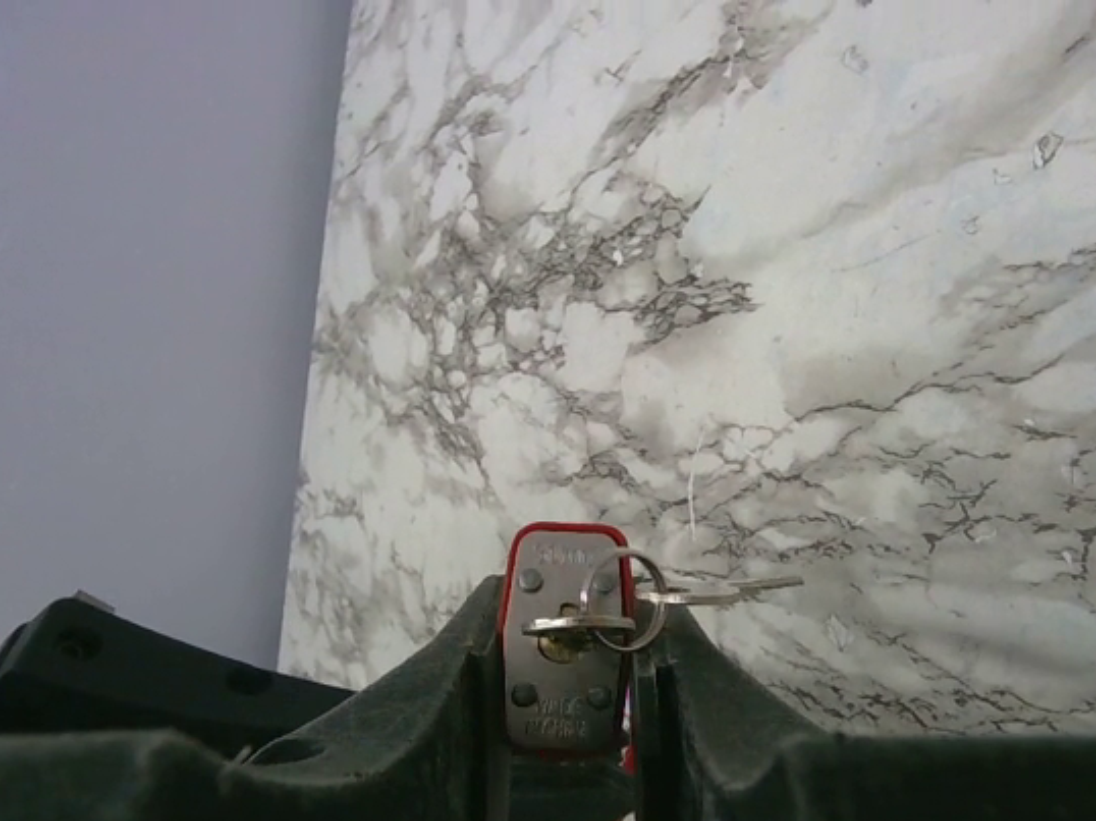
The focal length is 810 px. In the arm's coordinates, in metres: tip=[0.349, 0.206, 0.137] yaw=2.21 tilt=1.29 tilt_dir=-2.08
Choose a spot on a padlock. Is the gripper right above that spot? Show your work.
Padlock: pixel (557, 683)
Spot straight below the gripper: (942, 604)
Offset right in the picture ≈ 0.025 m, ignoring height (the point only appears left of the landing spot because of the viewpoint)
Offset up in the picture ≈ -0.015 m
Picture right, in the arm's axes = (cos(yaw), sin(yaw)) = (cos(2.21), sin(2.21)) = (-0.597, 0.803)
Picture up, in the arm's axes = (-sin(yaw), cos(yaw)) = (-0.803, -0.597)
Move = offset right * picture right + offset up * picture up = 0.025 * (-0.597, 0.803) + (-0.015) * (-0.803, -0.597) = (-0.003, 0.029) m
New position = tip + move = (0.349, 0.206) + (-0.003, 0.029) = (0.346, 0.235) m
Length of the move = sqrt((-0.003)^2 + 0.029^2) = 0.029 m
Lined up (within 0.02 m)? 0.029 >= 0.02, so no
